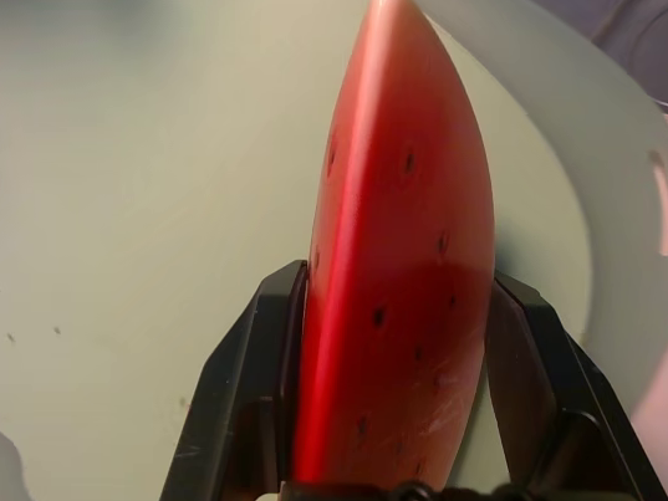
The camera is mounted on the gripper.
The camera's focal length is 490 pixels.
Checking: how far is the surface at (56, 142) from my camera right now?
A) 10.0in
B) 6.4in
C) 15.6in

B

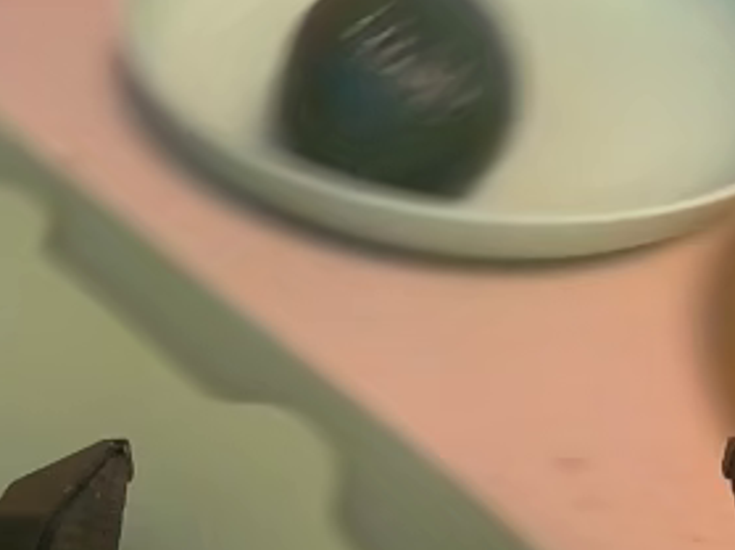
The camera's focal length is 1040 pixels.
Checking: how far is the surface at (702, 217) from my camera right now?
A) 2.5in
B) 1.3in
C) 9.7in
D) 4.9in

C

